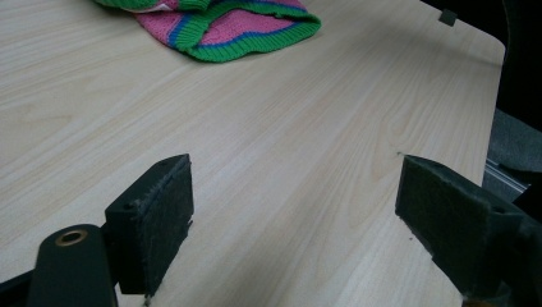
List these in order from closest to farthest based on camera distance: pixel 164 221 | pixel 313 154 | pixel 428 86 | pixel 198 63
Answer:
pixel 164 221, pixel 313 154, pixel 198 63, pixel 428 86

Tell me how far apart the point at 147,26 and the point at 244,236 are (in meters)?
0.185

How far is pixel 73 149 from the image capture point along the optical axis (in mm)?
152

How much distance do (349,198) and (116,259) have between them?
13.6 cm

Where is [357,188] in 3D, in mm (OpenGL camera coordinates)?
(56, -23, -176)

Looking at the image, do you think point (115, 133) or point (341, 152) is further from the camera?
point (341, 152)

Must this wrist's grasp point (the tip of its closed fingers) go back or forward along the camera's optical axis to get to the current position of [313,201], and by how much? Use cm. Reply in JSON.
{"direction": "forward", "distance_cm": 5.2}

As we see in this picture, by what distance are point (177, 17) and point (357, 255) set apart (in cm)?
22.5

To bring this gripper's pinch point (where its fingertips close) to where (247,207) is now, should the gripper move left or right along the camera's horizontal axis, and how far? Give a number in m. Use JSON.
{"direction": "left", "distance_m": 0.023}

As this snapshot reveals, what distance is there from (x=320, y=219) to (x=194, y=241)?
6.9 centimetres

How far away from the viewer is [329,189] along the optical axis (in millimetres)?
171

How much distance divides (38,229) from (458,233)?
16.3 centimetres

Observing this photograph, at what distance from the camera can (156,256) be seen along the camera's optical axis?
0.070 m

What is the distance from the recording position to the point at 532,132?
139.7 centimetres

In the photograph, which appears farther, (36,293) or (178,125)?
(178,125)

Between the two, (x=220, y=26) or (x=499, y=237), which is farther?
(x=220, y=26)

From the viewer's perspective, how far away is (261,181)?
6.50 inches

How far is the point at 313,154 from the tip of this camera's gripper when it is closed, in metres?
0.076

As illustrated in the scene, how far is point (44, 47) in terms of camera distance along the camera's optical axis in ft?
0.626

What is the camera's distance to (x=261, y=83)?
0.711 ft

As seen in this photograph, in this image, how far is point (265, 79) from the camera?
22.0 cm

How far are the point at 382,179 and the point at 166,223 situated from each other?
0.497 feet

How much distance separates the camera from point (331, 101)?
0.222 m

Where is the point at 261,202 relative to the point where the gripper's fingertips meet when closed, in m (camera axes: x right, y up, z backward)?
(-0.015, -0.021, -0.044)

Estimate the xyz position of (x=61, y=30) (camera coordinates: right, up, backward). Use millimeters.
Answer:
(-155, 92, -205)

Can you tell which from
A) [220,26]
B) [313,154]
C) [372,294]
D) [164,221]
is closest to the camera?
[164,221]

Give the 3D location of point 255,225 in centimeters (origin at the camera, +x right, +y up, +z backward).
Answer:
(-0.8, -3.9, -14.8)
